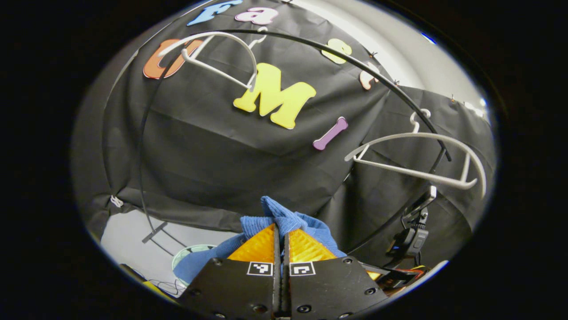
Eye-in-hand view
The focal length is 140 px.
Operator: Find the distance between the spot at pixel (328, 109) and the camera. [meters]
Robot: It's roughly 0.730 meters from the lens.
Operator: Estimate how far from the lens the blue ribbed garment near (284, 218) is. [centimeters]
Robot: It's about 13.3 centimeters away.
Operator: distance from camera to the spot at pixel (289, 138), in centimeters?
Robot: About 76.1 centimeters from the camera.
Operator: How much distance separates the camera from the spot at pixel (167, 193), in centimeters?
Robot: Somewhere near 75.1 centimeters.
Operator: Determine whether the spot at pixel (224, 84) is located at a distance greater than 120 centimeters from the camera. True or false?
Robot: false
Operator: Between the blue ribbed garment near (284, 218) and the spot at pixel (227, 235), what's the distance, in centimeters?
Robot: Around 132.3 centimeters.
